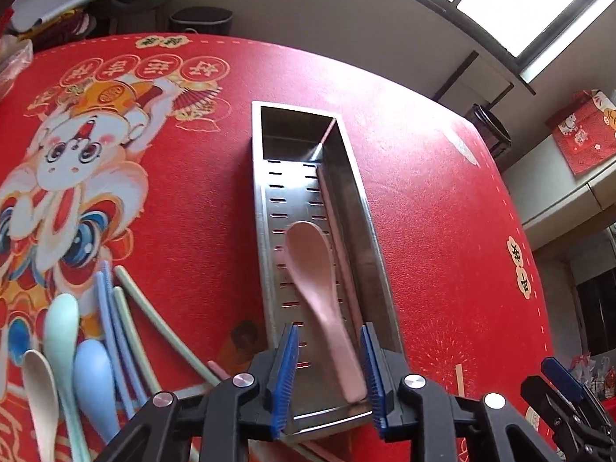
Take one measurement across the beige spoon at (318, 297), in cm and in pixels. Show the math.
Physical span ≈ 14.3 cm
Edge pixels: (298, 221), (345, 399)
Span in the image = √((345 − 298)² + (399 − 221)²) = 184 px
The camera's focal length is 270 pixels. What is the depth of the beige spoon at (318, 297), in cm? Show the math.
Distance = focal length × physical span / span in the image = 270 × 14.3 / 184 = 21.0 cm
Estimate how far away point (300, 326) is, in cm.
20.0
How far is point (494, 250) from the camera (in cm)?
35.9
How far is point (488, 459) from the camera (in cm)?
4.7
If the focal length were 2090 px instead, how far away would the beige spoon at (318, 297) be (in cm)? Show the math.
Distance = focal length × physical span / span in the image = 2090 × 14.3 / 184 = 162.4 cm
